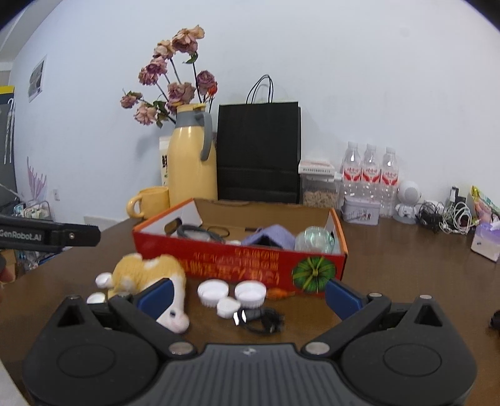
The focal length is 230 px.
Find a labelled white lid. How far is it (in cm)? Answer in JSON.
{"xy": [212, 291], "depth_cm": 29.5}
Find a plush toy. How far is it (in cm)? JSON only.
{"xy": [132, 275], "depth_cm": 26.4}
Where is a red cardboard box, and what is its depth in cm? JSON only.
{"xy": [304, 272], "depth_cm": 29.5}
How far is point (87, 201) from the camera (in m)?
1.121
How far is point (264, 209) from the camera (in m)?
0.518
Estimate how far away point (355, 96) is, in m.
0.604
